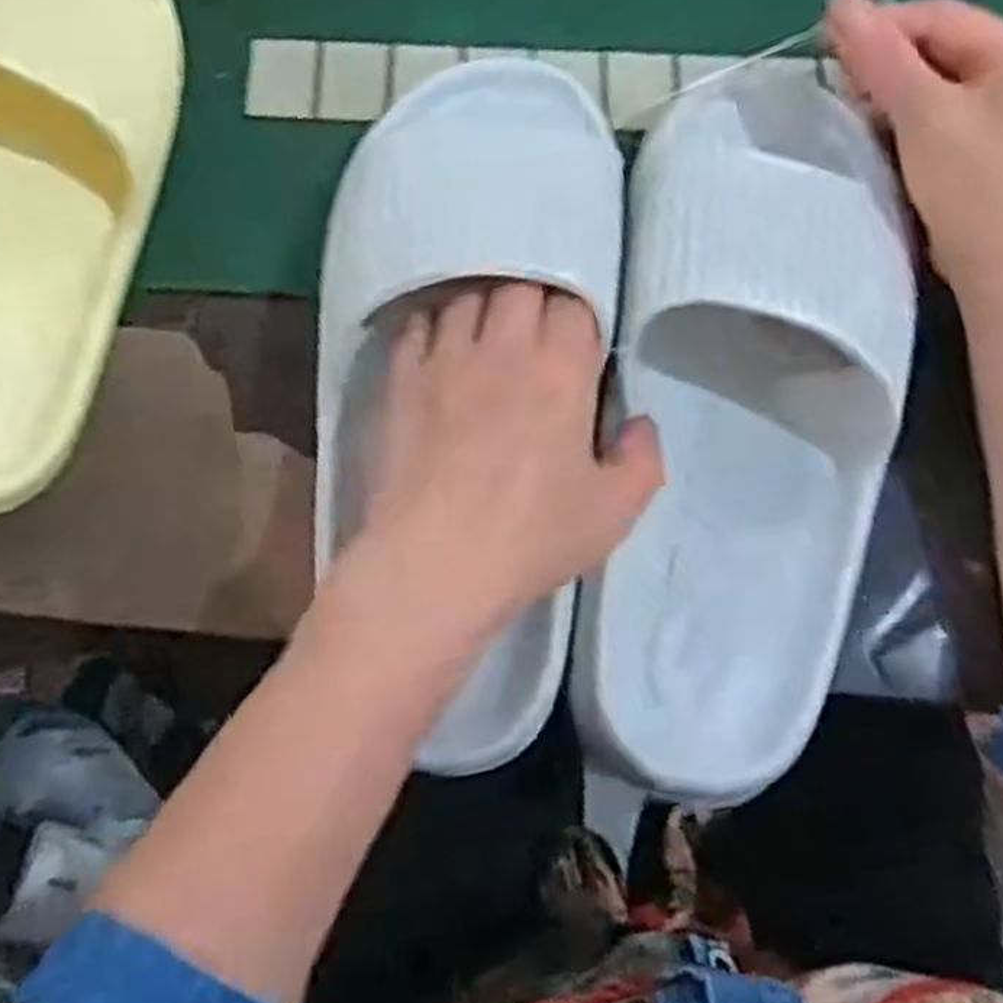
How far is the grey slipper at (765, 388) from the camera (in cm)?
39.8
